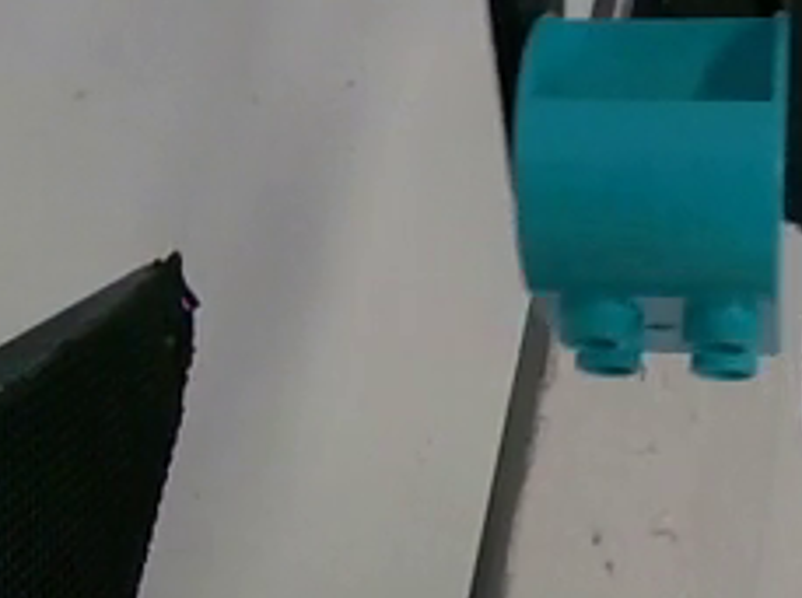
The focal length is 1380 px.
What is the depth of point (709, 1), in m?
0.651
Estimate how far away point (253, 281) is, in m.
0.475
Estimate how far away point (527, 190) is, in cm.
16.4
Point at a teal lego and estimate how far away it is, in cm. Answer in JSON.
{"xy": [653, 120], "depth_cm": 16.2}
